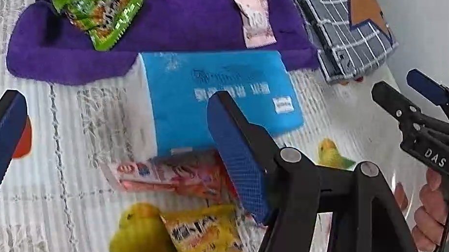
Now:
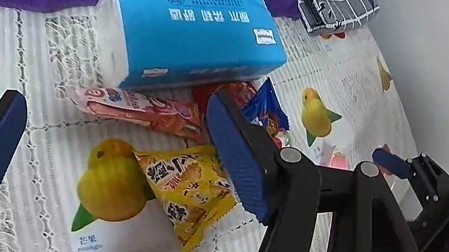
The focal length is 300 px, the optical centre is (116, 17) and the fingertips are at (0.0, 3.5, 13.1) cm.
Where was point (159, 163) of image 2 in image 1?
[182, 225]
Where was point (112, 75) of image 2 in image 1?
[141, 148]
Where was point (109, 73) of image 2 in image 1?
[139, 146]
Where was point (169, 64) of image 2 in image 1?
[193, 142]
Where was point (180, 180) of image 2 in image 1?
[200, 241]
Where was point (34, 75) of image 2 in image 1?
[68, 147]
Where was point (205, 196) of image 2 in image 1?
out of view
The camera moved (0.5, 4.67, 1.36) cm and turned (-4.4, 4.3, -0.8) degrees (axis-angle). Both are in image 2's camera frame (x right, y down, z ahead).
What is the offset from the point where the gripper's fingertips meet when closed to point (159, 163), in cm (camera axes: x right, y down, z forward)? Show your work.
In image 1: (182, 225)
Lens distortion: too large to triangulate
Estimated depth ~ 19.2 cm
Right of the camera ~ 3.0 cm
Down from the camera ~ 10.3 cm
From the fingertips = (right, down, depth) - fingertips = (3.0, 10.3, 19.2) - (0.0, 3.5, 13.1) = (3.0, 6.8, 6.1) cm
If I closed now, would that point be between the fingertips? no
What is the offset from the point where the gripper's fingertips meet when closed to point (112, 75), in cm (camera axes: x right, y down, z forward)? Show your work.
In image 1: (141, 148)
Lens distortion: too large to triangulate
Estimated depth ~ 22.2 cm
Right of the camera = (x - centre x) * depth / focal length = (112 - 116) * 22.2 / 300 = -0.3 cm
Down from the camera = (y - centre y) * depth / focal length = (75 - 17) * 22.2 / 300 = 4.3 cm
From the fingertips = (right, down, depth) - fingertips = (-0.3, 4.3, 22.2) - (0.0, 3.5, 13.1) = (-0.3, 0.8, 9.1) cm
If I closed now, would that point be between the fingertips? no
